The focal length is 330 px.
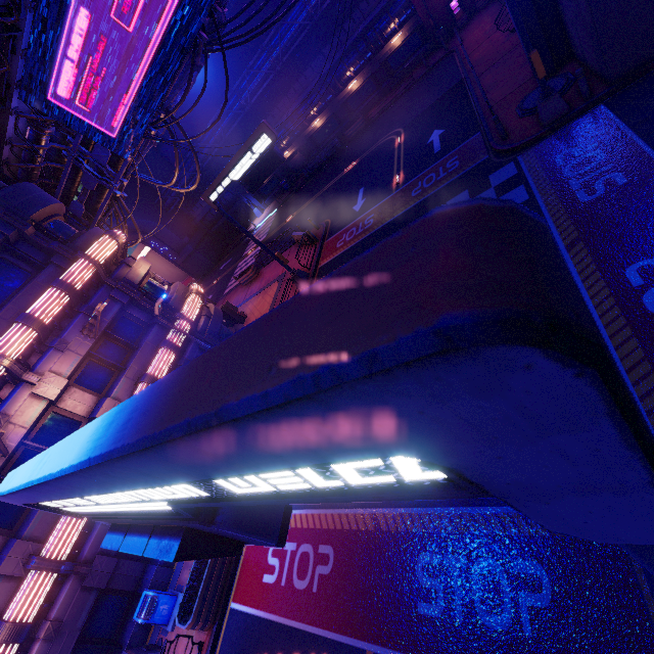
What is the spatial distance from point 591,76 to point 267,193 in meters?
36.4

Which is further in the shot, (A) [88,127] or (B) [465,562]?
(A) [88,127]

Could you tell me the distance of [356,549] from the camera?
8367mm

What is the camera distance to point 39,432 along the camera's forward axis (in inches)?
481

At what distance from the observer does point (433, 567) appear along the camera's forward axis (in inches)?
273

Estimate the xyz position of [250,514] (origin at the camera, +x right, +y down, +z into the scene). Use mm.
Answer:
(-537, 1323, 2307)

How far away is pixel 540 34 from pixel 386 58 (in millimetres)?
21991

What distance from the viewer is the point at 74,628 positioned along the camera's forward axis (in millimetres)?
10633

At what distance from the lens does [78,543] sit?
1152cm

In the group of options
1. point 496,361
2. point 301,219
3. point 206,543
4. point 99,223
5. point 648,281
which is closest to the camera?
point 496,361

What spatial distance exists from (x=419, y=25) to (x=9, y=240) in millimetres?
34051

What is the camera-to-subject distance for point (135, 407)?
1.15m

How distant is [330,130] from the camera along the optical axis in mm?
35781

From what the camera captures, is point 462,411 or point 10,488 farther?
point 10,488

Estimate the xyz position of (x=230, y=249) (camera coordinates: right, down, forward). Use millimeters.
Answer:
(-13363, -10676, 45250)

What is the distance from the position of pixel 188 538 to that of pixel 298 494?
70.8 inches

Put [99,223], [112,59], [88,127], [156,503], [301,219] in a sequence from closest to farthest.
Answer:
[156,503] → [112,59] → [88,127] → [99,223] → [301,219]

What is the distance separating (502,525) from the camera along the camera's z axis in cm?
650

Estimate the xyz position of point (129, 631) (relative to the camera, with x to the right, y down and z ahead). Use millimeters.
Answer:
(-7058, 10851, 11672)

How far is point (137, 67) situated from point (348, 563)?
19.0 m

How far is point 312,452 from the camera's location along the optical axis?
682 mm

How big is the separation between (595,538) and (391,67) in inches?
1543

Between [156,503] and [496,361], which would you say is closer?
[496,361]
